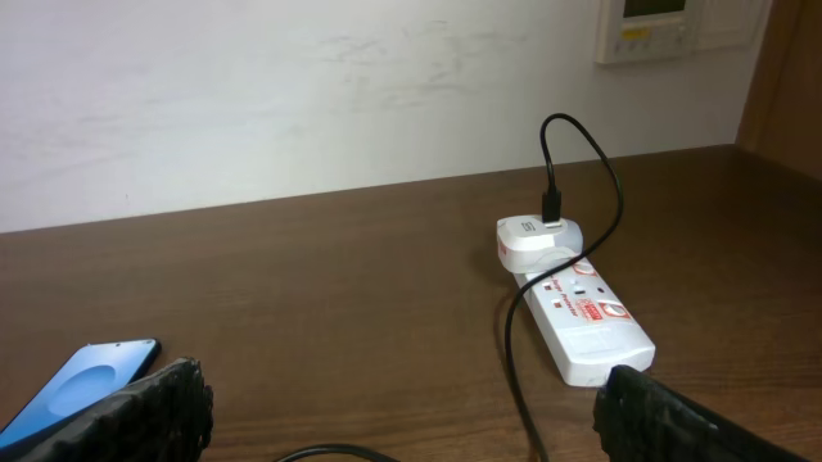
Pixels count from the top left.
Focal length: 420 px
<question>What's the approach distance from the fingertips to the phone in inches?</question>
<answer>7.4</answer>
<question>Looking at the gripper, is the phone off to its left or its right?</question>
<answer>left</answer>
